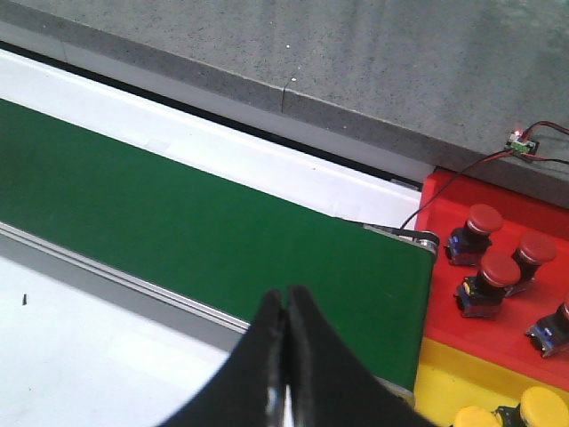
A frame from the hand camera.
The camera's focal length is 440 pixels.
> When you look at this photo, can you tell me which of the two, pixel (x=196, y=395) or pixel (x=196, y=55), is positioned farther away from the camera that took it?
pixel (x=196, y=55)
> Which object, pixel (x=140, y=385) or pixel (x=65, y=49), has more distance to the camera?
pixel (x=65, y=49)
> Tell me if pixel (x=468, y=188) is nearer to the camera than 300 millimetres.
nope
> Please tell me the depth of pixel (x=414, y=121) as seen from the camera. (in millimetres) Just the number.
556
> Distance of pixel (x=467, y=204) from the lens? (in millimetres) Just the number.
591
